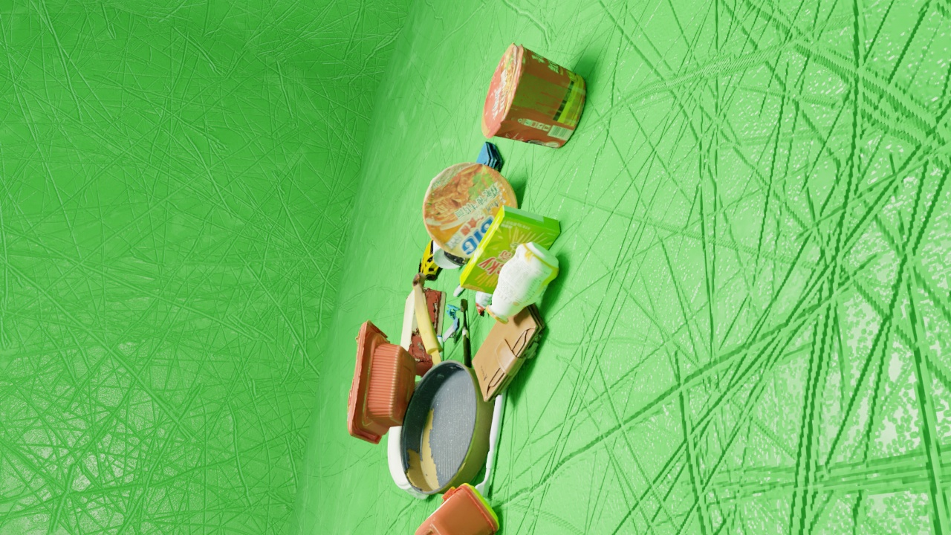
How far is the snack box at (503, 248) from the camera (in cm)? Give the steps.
Endpoints: (534, 213), (486, 293)
Physical span ≈ 13.0 cm
Apparent span = √((534 − 486)² + (293 − 213)²) = 93 px
Focal length ≈ 680 px
Distance from the camera = focal length × physical span / apparent span = 680 × 13.0 / 93 = 95.1 cm
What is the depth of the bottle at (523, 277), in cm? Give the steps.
Endpoints: (546, 249), (495, 319)
Physical span ≈ 11.2 cm
Apparent span = √((546 − 495)² + (319 − 249)²) = 87 px
Distance from the camera = focal length × physical span / apparent span = 680 × 11.2 / 87 = 87.5 cm
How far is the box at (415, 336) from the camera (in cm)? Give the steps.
Endpoints: (428, 288), (418, 376)
Physical span ≈ 17.5 cm
Apparent span = √((428 − 418)² + (376 − 288)²) = 89 px
Distance from the camera = focal length × physical span / apparent span = 680 × 17.5 / 89 = 133.7 cm
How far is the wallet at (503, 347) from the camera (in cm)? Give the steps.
Endpoints: (538, 311), (479, 386)
Physical span ≈ 12.9 cm
Apparent span = √((538 − 479)² + (386 − 311)²) = 95 px
Distance from the camera = focal length × physical span / apparent span = 680 × 12.9 / 95 = 92.3 cm
